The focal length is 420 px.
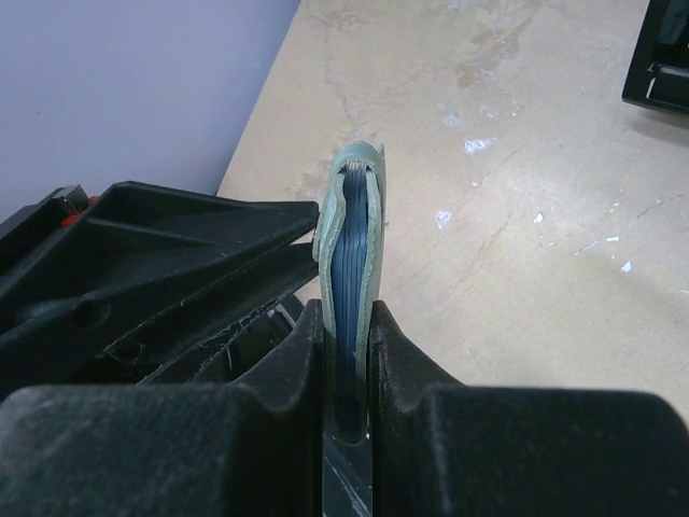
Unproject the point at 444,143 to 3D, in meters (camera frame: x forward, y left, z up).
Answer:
(0.394, -0.086, 0.112)

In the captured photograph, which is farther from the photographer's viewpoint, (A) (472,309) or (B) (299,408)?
(A) (472,309)

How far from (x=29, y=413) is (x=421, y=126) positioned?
0.414 metres

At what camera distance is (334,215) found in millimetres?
105

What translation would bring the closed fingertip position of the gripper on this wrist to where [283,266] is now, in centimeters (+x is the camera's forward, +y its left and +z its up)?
(0.2, 2.3, 1.5)

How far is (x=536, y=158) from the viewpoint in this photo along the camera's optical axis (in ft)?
1.113

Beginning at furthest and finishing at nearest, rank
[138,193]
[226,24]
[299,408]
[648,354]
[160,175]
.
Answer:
[160,175]
[226,24]
[648,354]
[138,193]
[299,408]

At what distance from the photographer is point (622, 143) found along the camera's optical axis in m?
0.301

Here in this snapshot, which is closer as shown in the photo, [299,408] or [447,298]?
[299,408]

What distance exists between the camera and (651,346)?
0.285 metres

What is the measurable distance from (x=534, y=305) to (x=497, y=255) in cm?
5.0

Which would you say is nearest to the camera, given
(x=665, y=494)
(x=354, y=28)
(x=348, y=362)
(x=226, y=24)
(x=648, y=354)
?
(x=665, y=494)

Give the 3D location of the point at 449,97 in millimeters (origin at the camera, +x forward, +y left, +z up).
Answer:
(392, -91, 155)

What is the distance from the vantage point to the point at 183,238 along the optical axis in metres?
0.149

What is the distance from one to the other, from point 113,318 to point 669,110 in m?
0.323

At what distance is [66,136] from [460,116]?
45.4cm

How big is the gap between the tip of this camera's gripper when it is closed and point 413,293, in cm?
26.5

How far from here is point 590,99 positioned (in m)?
0.316

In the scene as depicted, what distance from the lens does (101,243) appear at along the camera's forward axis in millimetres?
149

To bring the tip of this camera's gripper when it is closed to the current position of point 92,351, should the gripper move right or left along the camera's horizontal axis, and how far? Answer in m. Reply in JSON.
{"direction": "left", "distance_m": 0.081}

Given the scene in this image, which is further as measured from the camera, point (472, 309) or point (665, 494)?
point (472, 309)

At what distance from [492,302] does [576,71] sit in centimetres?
19.2

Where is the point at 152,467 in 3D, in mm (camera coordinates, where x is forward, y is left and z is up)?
(30, 14, -15)

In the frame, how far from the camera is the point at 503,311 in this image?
351 mm

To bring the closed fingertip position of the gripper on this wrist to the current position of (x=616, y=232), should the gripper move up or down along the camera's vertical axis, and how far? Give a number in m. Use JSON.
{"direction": "up", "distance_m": 0.039}

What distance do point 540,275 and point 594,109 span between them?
0.131 metres

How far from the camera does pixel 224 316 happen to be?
0.151 meters
